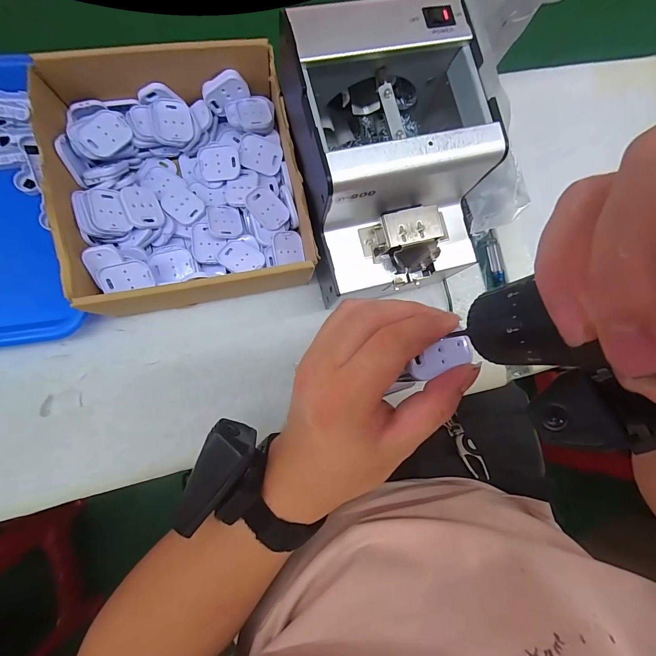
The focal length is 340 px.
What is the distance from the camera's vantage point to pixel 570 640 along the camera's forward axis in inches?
6.75

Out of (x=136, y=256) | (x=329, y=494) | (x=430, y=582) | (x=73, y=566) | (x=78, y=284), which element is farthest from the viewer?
(x=73, y=566)

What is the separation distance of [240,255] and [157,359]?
12.3 cm

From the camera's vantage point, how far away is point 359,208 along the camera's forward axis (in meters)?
0.274

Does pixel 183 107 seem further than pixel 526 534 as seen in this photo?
Yes

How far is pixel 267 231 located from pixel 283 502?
0.224m

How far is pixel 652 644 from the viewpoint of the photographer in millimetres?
173

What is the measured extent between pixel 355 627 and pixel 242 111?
414 millimetres

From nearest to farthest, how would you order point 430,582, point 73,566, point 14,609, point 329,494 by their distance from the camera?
point 329,494 < point 430,582 < point 14,609 < point 73,566

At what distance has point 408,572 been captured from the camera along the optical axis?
24.0cm

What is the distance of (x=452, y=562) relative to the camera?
232 millimetres

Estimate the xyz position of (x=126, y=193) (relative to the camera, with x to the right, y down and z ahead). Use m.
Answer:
(-0.175, -0.117, 0.296)

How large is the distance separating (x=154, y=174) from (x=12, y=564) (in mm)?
922

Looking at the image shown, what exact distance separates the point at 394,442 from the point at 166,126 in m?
0.326

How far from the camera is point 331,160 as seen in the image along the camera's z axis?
0.683 ft

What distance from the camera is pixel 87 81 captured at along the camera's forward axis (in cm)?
28.2

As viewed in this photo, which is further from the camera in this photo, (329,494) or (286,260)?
(286,260)

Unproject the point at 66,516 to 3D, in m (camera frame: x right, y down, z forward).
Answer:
(-0.657, 0.475, 0.861)

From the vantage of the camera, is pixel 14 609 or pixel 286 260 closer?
pixel 286 260

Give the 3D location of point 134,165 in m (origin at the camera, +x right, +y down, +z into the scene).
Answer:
(-0.181, -0.152, 0.320)

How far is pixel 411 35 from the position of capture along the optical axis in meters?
0.227

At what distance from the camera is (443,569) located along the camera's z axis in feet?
0.760

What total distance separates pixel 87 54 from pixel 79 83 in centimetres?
2.9
